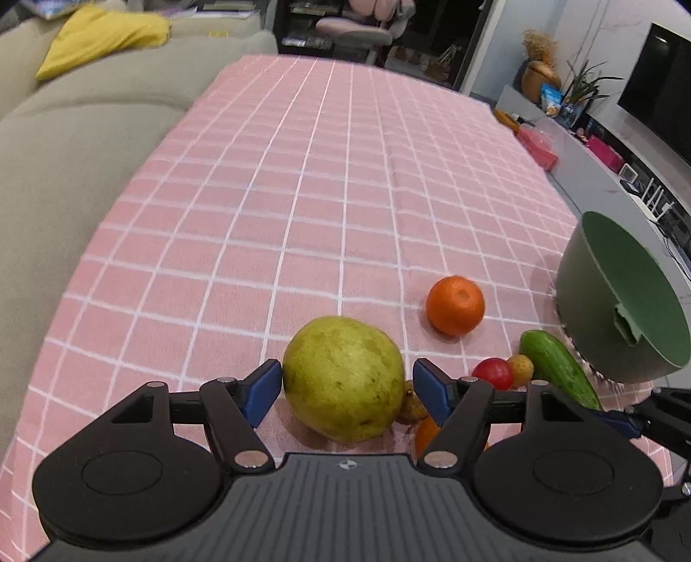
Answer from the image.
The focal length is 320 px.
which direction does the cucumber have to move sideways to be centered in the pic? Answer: left
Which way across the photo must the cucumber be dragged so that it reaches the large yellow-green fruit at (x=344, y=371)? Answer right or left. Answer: left
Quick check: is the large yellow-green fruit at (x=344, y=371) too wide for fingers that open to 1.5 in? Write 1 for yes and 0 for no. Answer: 1
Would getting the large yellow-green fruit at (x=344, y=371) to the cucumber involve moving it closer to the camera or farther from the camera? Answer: farther
